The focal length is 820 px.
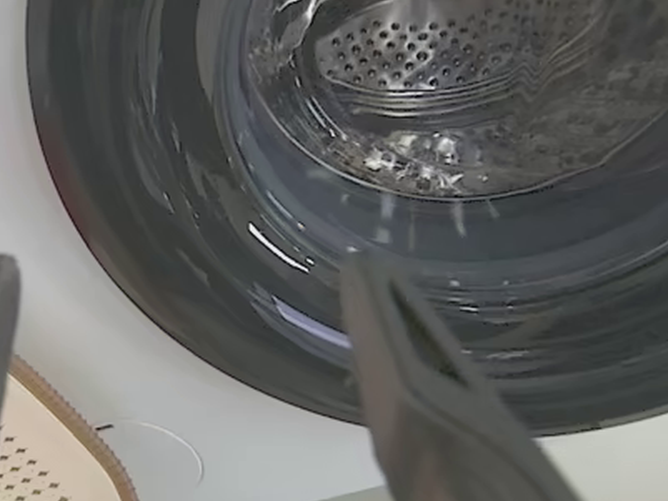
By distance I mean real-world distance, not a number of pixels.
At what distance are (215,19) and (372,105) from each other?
137mm

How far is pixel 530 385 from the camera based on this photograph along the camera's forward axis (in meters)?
0.599

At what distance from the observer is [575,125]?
1.859 ft

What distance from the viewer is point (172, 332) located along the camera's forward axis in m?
0.578

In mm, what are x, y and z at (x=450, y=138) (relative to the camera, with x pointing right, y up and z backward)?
(77, 77, -584)

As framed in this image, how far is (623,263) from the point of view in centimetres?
58.5

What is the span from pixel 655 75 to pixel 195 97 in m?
0.282

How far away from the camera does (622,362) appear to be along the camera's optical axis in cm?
58.6

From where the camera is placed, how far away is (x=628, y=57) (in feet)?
1.749

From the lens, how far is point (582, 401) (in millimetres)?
592

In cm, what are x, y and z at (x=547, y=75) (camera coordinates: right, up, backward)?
(13.3, 11.3, -55.1)

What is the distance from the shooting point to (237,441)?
71.2cm

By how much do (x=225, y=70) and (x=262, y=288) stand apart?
0.522 ft

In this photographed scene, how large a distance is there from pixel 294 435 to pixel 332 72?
0.316 meters

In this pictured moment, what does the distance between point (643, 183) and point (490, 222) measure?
0.100 metres

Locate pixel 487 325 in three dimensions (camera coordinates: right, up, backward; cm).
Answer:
(10.5, -5.3, -60.8)

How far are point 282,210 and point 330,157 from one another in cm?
5.1

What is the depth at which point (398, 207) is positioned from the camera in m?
0.606
